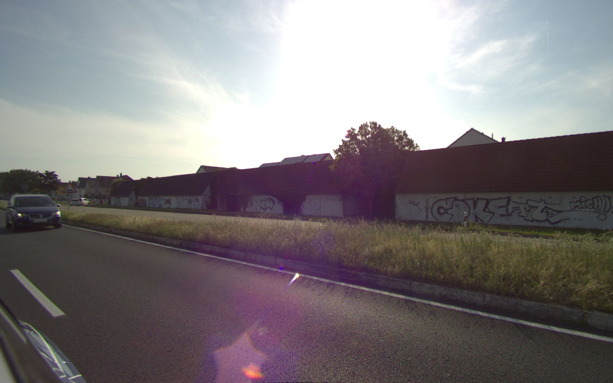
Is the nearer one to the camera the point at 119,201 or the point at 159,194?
the point at 159,194

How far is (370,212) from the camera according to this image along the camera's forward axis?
34370 mm

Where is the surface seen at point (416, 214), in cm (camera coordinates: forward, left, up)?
(2803, -1007, -202)

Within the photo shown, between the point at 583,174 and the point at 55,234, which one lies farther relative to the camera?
the point at 583,174

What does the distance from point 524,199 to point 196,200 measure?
4625cm

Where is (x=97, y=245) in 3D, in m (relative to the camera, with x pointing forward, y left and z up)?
(10.24, 6.57, -1.71)

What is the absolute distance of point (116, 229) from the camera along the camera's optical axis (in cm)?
1346

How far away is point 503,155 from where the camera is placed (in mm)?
25367

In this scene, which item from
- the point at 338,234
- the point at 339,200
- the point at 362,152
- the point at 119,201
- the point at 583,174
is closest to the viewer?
the point at 338,234

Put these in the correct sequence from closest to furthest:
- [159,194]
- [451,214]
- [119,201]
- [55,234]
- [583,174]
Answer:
[55,234], [583,174], [451,214], [159,194], [119,201]

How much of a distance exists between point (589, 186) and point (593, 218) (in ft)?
6.39

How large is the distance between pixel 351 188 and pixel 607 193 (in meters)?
17.8

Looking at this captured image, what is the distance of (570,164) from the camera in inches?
860

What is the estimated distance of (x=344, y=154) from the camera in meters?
31.9

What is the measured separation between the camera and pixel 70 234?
13.3 m

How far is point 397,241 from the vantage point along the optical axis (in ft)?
22.0

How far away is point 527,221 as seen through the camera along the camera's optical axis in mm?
22491

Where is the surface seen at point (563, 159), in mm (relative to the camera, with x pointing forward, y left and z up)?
(22395, -18445, 2109)

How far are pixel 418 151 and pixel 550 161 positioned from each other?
1062 cm

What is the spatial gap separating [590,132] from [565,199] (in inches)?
219

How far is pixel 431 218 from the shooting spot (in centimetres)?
2712

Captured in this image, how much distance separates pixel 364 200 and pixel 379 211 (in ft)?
7.46

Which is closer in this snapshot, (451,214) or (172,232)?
(172,232)
